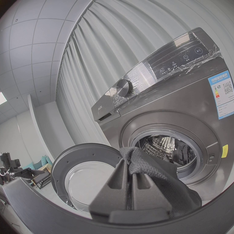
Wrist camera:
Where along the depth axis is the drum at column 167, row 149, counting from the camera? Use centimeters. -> About 55.3cm.
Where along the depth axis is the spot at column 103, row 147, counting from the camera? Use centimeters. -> About 37.3cm.
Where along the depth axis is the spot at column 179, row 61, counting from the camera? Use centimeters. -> About 12.5cm.
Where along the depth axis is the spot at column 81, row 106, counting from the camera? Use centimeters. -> About 166.8cm.
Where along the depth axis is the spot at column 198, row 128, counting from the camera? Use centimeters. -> About 15.1cm.
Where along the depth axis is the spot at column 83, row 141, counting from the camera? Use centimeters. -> About 236.8cm.
